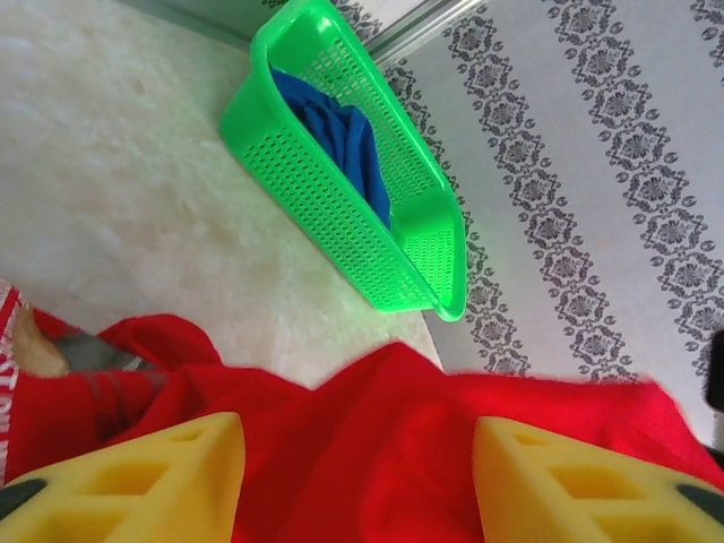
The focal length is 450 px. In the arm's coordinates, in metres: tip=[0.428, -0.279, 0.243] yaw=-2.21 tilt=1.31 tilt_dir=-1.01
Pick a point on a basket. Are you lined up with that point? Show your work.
Basket: pixel (405, 266)
Where the gripper would land, going straight down: left of the picture
Error right in the picture ≈ 0.239 m
Error up in the picture ≈ 0.259 m
Picture right, in the arm's axes = (cos(yaw), sin(yaw)) = (cos(-2.21), sin(-2.21)) = (-0.597, -0.803)
Picture up, in the arm's axes = (-sin(yaw), cos(yaw)) = (0.803, -0.597)
Move = error right × picture right + error up × picture up = 0.239 × (-0.597, -0.803) + 0.259 × (0.803, -0.597) = (0.065, -0.347) m
Target = tip + move = (0.428, -0.279) + (0.065, -0.347) = (0.493, -0.626) m
Length of the move = √(0.065² + (-0.347)²) = 0.353 m
Lined up (within 0.02 m)? 0.353 ≥ 0.02, so no
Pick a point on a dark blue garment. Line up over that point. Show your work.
Dark blue garment: pixel (341, 129)
Where the gripper would land, going straight down: left of the picture
Error right in the picture ≈ 0.140 m
Error up in the picture ≈ 0.391 m
Picture right, in the arm's axes = (cos(yaw), sin(yaw)) = (cos(-2.21), sin(-2.21)) = (-0.597, -0.803)
Picture up, in the arm's axes = (-sin(yaw), cos(yaw)) = (0.803, -0.597)
Move = error right × picture right + error up × picture up = 0.140 × (-0.597, -0.803) + 0.391 × (0.803, -0.597) = (0.230, -0.346) m
Target = tip + move = (0.428, -0.279) + (0.230, -0.346) = (0.658, -0.625) m
Length of the move = √(0.230² + (-0.346)²) = 0.415 m
Lined up already (within 0.02 m)? 0.415 ≥ 0.02, so no
